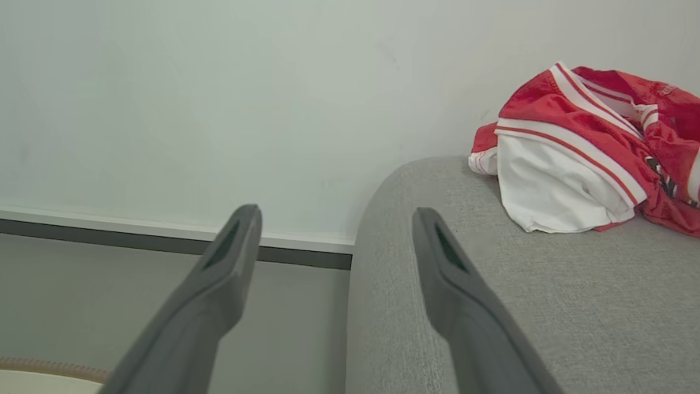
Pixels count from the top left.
how far apart the wall at pixel (152,35) and the grey sofa at pixel (548,336) 25 inches
Out of the floor at pixel (35,289) and the wall at pixel (152,35), which one is the farther away? the floor
Camera distance of the grey sofa at pixel (548,336)? 10 inches
I need to know which is nearer the camera, point (505,190) or point (137,189). point (505,190)
Ranking point (541,257) and point (609,58) by distance from the camera, which comes out farther? point (609,58)
Which is nearer to the camera, would you say: point (574,257) or point (648,33)? point (574,257)
dist the floor at pixel (35,289) to point (155,265)? 8 inches
